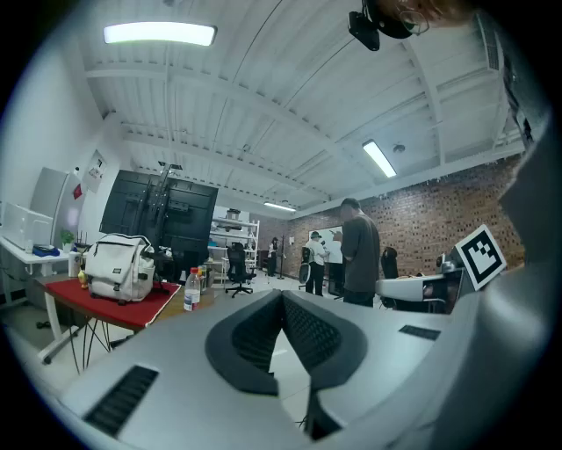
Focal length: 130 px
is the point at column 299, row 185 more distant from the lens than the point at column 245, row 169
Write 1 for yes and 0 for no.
1
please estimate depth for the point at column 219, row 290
Maybe 2.79 meters.
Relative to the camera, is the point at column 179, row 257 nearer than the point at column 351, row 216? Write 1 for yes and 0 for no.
0
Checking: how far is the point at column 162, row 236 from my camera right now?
The point at column 162, row 236 sits about 1.00 meters away.
